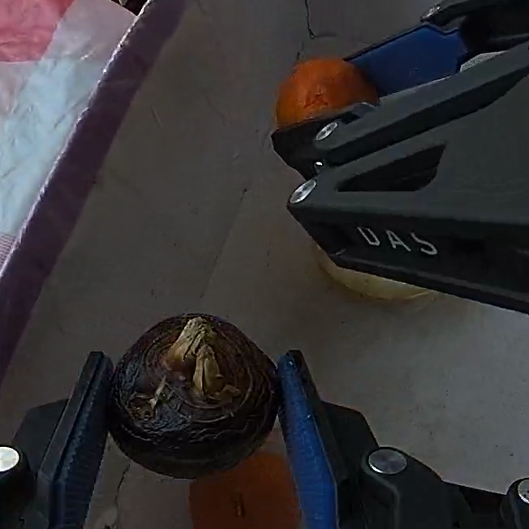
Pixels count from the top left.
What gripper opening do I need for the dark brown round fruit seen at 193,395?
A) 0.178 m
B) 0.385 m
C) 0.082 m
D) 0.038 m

D

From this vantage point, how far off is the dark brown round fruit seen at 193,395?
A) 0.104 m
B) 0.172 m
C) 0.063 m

A

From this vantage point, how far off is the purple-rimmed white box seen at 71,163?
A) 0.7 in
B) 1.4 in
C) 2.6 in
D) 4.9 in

D

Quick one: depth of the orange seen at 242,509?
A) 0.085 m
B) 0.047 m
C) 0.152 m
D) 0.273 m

C

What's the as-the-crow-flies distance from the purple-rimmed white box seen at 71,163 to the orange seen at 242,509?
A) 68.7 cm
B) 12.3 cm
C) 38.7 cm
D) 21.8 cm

B

